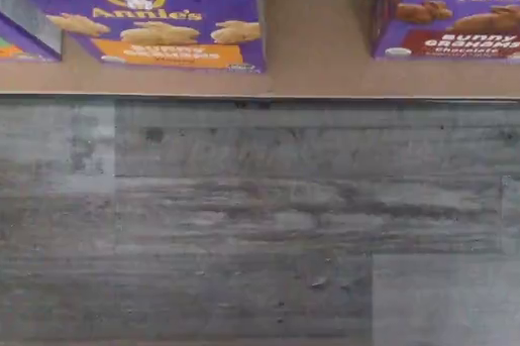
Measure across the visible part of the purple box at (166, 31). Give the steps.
True span ≈ 13.2 cm
Edge pixels: (67, 31), (261, 31)
Span in pixels = 261 - 67 = 194 px
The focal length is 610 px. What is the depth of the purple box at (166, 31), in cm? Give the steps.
Depth = focal length * true span / span in pixels = 610 * 13.2 / 194 = 41.5 cm
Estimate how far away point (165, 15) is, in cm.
37.3
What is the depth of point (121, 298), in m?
0.590
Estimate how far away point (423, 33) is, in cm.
44.3
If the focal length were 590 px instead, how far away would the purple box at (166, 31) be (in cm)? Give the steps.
Depth = focal length * true span / span in pixels = 590 * 13.2 / 194 = 40.1 cm
